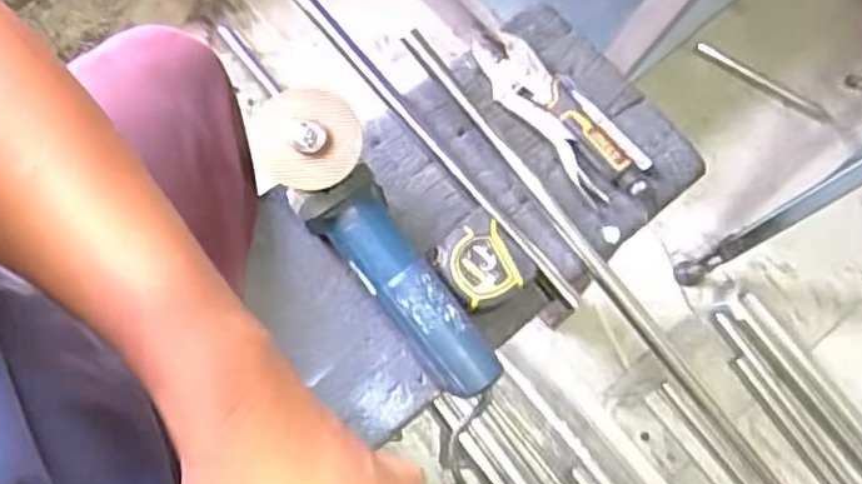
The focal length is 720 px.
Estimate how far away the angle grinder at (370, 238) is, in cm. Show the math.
Edges: (280, 90), (459, 398)
Real span ≈ 30.9 cm
Span in pixels = √((459 - 280)² + (398 - 90)²) = 356 px
Distance from the camera = focal length · real span / span in pixels = 720 · 30.9 / 356 = 62.5 cm
